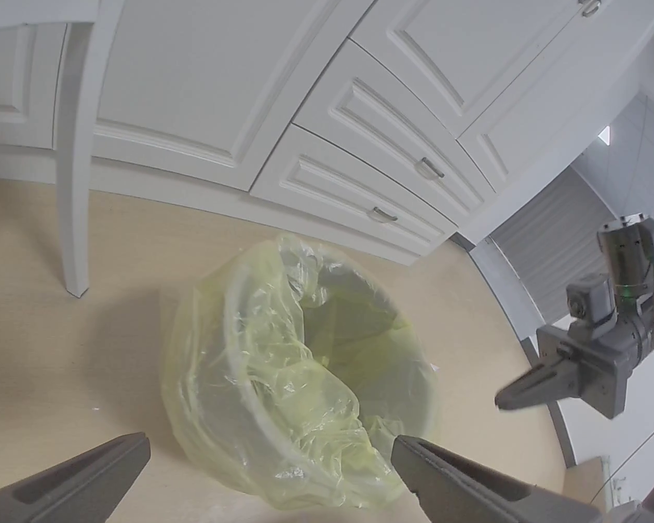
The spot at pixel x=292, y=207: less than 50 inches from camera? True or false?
true
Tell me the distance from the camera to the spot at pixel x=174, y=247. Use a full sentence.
The image puts the spot at pixel x=174, y=247 at a depth of 18.0 inches.
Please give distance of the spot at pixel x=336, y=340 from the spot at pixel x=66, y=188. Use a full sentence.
The estimated distance from the spot at pixel x=66, y=188 to the spot at pixel x=336, y=340 is 13.5 inches.
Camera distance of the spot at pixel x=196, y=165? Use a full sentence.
The z-distance from the camera to the spot at pixel x=196, y=165 is 18.9 inches.
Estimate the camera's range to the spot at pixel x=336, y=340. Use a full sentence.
The distance from the camera to the spot at pixel x=336, y=340 comes out to 12.8 inches.
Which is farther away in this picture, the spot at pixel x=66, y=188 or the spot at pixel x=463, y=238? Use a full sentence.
Of the two, the spot at pixel x=66, y=188 and the spot at pixel x=463, y=238, the farther is the spot at pixel x=463, y=238.
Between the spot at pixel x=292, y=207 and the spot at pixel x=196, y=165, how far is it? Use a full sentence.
Between the spot at pixel x=196, y=165 and the spot at pixel x=292, y=207, the distance is 10.0 inches.
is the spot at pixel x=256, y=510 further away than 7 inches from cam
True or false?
true
